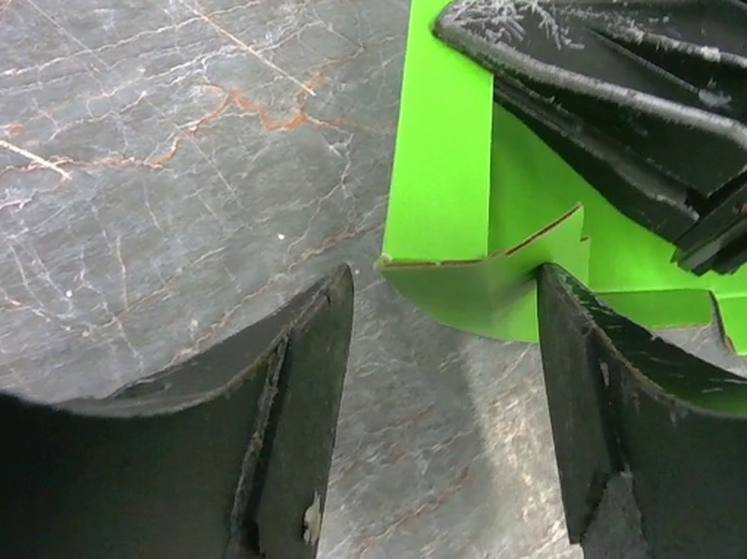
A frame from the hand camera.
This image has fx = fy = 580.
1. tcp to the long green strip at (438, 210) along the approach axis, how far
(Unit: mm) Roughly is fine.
6 mm
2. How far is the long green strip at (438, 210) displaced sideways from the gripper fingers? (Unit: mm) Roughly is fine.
1 mm to the left
